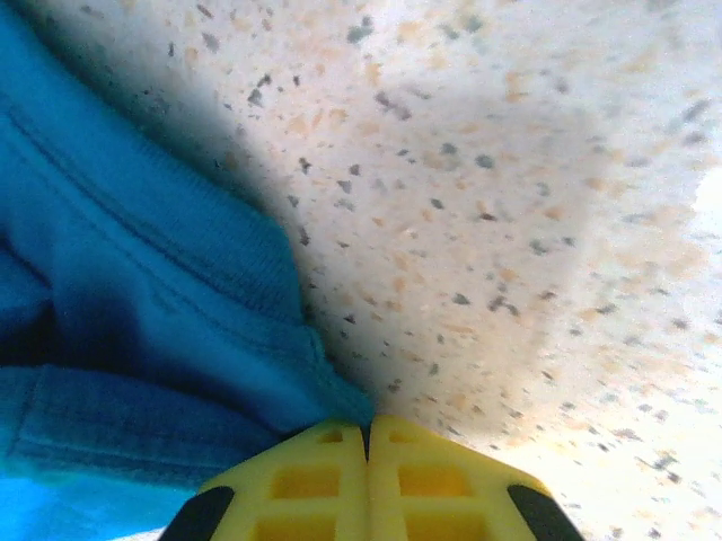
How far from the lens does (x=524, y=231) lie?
0.216 ft

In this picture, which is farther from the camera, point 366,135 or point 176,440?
point 176,440

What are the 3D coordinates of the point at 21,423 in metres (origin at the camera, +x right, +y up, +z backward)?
(-0.063, -0.027, -0.080)

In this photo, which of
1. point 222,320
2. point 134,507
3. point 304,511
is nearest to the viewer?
point 304,511

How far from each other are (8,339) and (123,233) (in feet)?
0.151

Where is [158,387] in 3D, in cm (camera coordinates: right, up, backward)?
(-4.3, -2.4, -9.3)

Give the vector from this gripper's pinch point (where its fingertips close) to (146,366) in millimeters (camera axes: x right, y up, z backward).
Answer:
(-48, 15, -2)

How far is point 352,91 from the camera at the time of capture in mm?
63

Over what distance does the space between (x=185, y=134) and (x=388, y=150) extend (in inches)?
1.40

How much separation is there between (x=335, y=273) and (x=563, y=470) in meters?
0.062

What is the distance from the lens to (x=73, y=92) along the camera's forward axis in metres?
0.072

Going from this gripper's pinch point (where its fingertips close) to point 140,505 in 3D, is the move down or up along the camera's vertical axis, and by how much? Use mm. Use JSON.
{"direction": "down", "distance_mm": 28}

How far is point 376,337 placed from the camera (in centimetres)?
8.5

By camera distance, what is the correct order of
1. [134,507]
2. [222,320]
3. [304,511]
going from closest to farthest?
[304,511]
[222,320]
[134,507]

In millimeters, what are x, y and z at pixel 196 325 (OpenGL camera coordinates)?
(-31, -9, -83)

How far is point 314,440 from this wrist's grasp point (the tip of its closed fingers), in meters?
0.018

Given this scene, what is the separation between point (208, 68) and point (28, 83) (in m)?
0.032

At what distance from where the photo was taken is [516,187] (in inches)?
2.48

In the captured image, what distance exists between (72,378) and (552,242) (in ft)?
0.303

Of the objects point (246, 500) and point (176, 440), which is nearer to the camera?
point (246, 500)

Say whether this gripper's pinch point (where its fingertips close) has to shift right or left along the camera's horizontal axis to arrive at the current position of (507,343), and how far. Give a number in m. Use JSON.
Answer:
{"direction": "right", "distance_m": 0.024}

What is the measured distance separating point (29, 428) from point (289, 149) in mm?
70

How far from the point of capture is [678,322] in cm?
6.6

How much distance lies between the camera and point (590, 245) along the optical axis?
0.210ft

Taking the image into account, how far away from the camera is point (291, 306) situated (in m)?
0.083

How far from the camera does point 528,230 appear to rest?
0.066m

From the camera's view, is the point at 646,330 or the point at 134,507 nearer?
the point at 646,330
